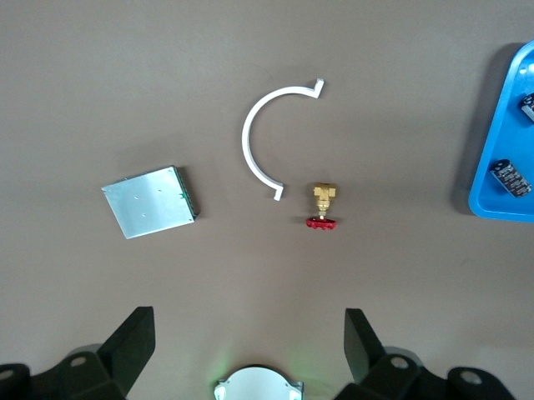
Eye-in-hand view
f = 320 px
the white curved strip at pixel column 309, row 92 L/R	Right.
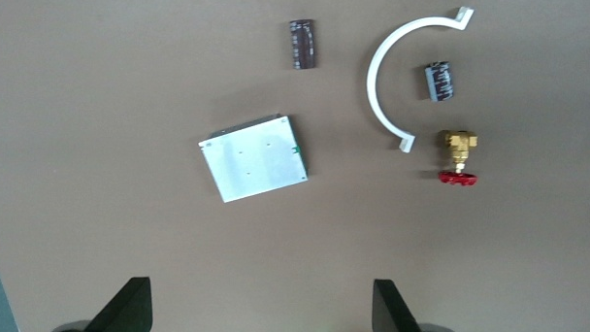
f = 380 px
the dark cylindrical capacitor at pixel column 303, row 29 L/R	Right.
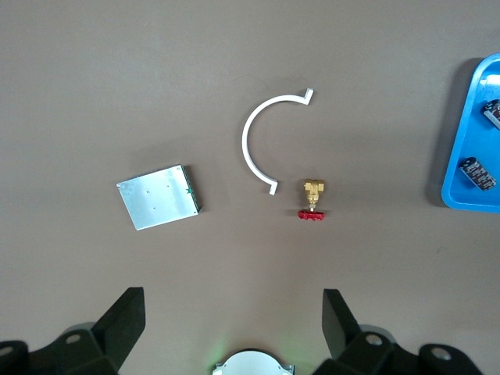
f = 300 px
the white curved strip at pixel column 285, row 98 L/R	Right.
